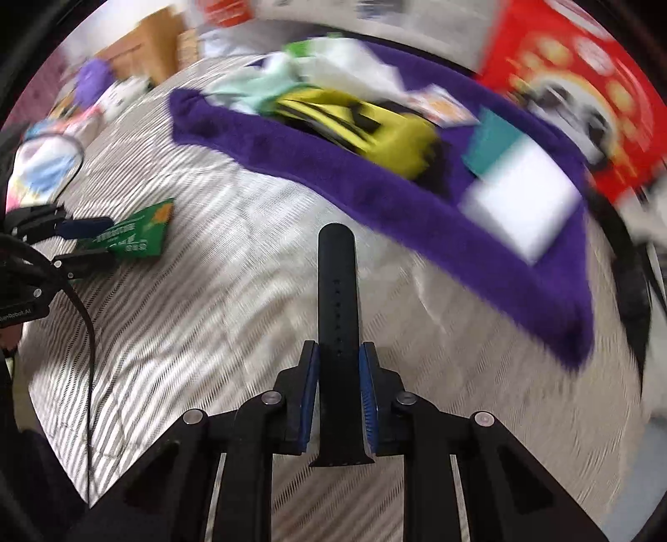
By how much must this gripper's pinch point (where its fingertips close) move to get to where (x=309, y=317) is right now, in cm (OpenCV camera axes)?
(-1.7, -1.9, 0.6)

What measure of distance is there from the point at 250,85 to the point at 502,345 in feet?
0.852

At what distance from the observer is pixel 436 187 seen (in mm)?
160

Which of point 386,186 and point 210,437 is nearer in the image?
point 210,437

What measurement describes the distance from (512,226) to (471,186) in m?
0.058

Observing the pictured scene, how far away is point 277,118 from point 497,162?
0.550 feet

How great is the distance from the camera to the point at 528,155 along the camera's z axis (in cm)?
12.1

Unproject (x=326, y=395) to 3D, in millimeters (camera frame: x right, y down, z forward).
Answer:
(-6, 53, 115)

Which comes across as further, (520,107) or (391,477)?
(520,107)

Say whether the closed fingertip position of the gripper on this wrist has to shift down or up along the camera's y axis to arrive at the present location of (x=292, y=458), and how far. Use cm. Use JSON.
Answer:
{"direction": "down", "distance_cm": 5.4}

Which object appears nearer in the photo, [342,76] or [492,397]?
[492,397]

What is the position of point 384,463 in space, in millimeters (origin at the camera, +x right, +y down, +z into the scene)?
(24, 94, 109)

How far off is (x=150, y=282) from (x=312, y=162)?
0.433ft

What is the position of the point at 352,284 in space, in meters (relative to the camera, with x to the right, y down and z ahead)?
(0.007, 0.000, 0.135)

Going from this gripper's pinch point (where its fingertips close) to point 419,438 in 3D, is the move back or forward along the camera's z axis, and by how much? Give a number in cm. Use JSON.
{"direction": "back", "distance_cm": 7.0}

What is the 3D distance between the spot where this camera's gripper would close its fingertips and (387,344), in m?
0.025

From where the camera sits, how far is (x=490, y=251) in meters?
0.120

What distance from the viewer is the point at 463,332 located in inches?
5.26

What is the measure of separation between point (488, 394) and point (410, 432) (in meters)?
0.090

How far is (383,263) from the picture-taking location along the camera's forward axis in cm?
14.6

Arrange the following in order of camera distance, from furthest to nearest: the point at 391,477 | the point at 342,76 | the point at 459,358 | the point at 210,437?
the point at 342,76
the point at 459,358
the point at 391,477
the point at 210,437

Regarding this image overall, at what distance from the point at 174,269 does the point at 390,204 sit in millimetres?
140

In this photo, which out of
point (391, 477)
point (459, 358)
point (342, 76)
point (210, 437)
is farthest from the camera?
point (342, 76)

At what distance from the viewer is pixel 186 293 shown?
13.7 centimetres

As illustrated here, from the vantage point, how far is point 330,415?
0.112 metres

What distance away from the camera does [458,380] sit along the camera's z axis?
0.409 feet

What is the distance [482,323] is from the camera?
0.443 ft
